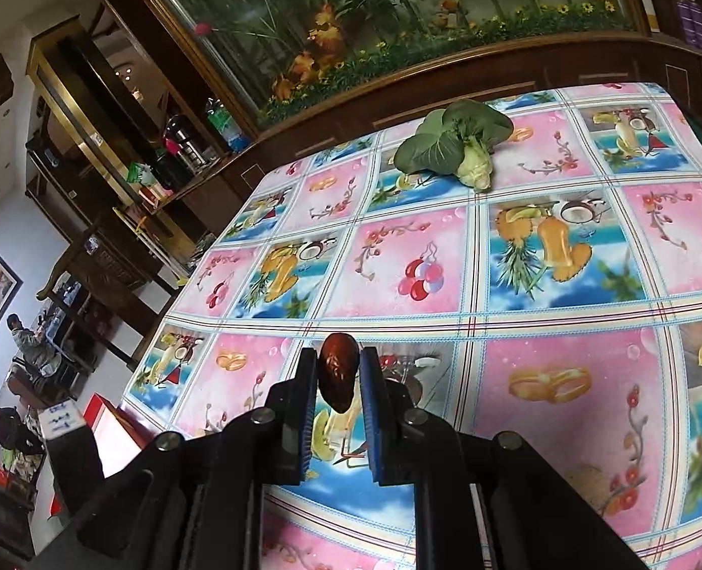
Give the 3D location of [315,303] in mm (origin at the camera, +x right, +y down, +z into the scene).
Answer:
(-35, 18, 301)

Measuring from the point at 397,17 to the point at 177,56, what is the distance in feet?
3.744

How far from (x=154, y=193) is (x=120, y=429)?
6.116 feet

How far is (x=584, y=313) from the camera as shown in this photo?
0.163 m

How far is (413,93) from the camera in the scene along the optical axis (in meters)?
0.964

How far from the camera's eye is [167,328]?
1.333 feet

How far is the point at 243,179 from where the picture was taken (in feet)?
4.632

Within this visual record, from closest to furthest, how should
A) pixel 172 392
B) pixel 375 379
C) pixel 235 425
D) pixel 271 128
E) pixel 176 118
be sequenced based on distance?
pixel 235 425 < pixel 375 379 < pixel 172 392 < pixel 271 128 < pixel 176 118

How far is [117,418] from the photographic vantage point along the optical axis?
27.6 centimetres

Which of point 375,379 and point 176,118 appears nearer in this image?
point 375,379

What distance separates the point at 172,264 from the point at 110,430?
1938 mm

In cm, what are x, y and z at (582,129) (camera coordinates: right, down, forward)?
(27.9, -18.2, 25.6)

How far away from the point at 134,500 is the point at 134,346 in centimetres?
305.8

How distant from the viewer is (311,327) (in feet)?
0.919

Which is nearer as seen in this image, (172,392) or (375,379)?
(375,379)

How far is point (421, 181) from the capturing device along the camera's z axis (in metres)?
0.353

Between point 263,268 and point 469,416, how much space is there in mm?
313

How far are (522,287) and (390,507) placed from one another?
0.172 meters

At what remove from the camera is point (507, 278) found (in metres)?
0.213

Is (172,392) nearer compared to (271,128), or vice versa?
(172,392)

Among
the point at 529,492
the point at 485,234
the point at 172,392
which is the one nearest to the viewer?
the point at 529,492

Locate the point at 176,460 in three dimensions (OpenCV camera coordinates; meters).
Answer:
(-0.042, 0.044, 0.059)

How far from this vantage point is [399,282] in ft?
0.872
